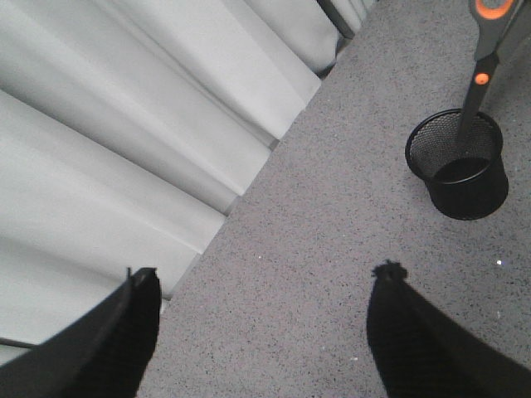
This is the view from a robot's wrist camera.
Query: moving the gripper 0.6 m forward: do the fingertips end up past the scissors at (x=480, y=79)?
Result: Yep
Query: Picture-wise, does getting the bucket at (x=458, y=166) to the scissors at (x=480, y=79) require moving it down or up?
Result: Up
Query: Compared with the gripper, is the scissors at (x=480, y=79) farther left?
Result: Nope
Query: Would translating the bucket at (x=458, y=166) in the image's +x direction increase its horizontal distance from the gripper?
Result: Yep
